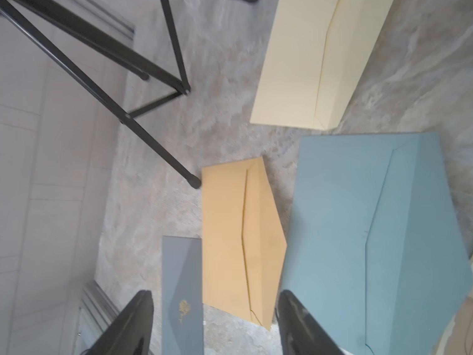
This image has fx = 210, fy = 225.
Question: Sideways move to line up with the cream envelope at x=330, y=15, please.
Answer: 14.7 centimetres to the right, approximately.

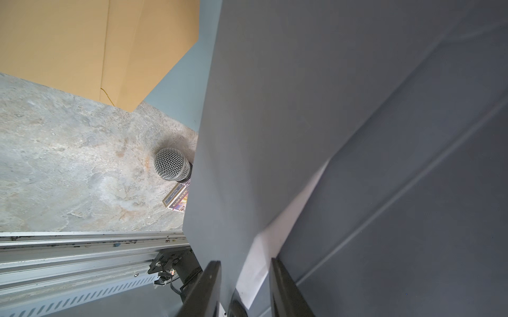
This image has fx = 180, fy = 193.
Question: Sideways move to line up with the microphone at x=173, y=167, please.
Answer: 11.2 centimetres to the left, approximately.

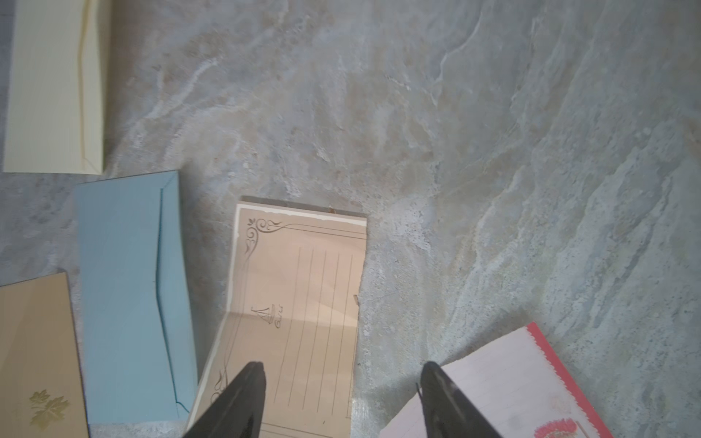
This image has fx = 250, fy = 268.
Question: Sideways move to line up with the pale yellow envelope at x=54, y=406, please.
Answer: 28.3 centimetres to the left, approximately.

